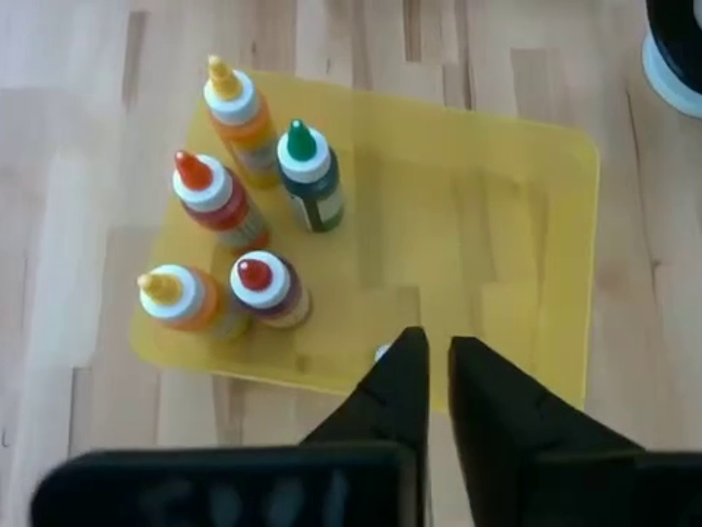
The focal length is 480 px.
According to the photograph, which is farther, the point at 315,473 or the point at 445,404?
the point at 445,404

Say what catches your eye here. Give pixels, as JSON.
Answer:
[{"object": "tiny whitish vial", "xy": [382, 354]}]

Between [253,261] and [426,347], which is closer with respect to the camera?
[426,347]

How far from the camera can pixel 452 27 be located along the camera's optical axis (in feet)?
1.27

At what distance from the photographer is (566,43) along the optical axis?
1.251 ft

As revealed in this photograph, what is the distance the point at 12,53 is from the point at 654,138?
506 mm

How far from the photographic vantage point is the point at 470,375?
8.1 centimetres

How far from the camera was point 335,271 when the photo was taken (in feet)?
1.12

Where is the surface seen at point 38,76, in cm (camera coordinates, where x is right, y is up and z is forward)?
(-23.6, 14.2, 38.5)

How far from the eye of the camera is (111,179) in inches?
14.29

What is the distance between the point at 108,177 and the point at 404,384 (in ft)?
1.15

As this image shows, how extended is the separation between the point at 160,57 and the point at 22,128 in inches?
4.40

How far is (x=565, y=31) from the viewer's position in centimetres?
38.4

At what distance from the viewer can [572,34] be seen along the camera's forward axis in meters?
0.38

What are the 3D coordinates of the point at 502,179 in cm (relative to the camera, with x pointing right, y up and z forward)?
(11.6, 6.4, 35.3)

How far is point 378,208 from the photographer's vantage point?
351 millimetres

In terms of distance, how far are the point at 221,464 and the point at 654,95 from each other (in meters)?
0.45

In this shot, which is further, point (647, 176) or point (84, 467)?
point (647, 176)
